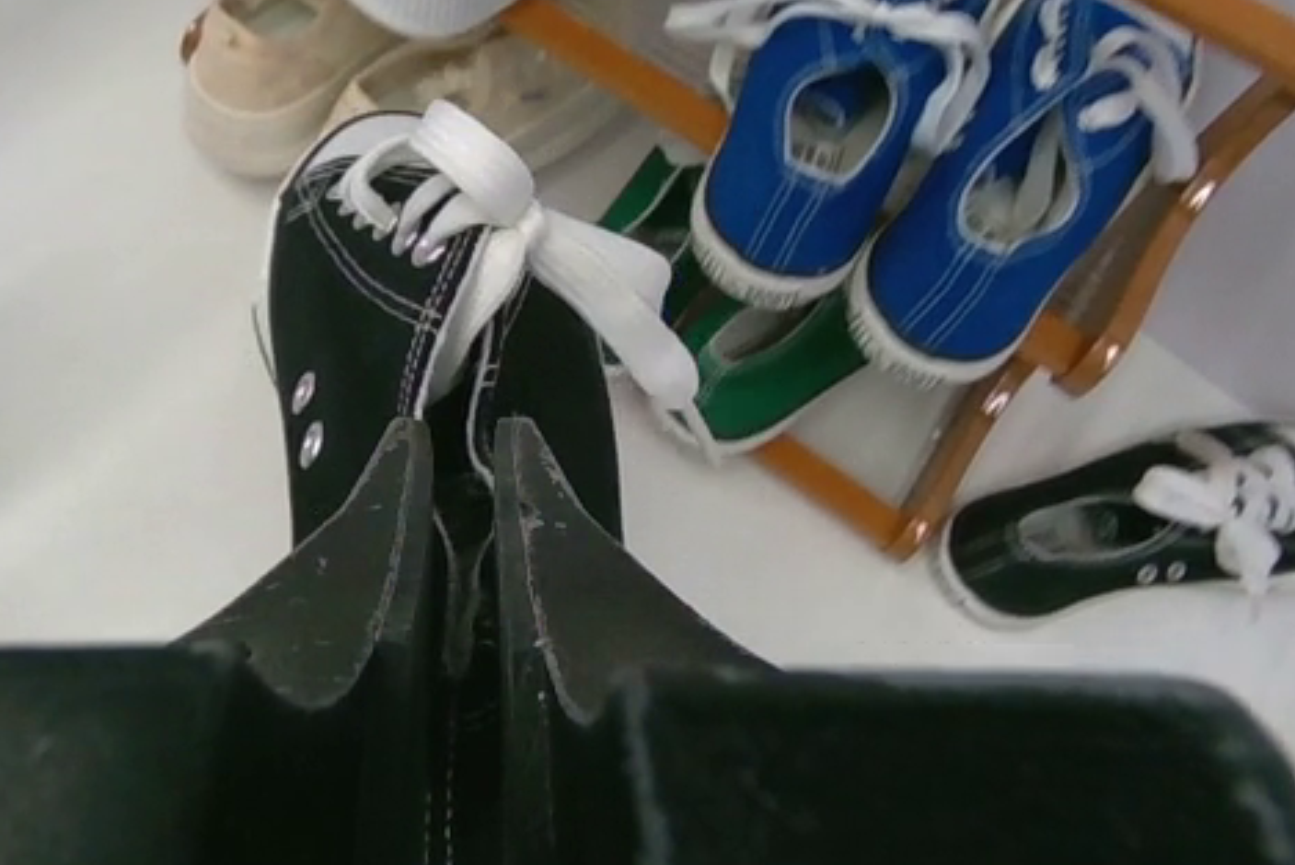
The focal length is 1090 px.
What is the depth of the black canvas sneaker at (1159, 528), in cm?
52.3
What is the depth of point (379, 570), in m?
0.091
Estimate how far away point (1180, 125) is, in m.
0.423
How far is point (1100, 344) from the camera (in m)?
0.424
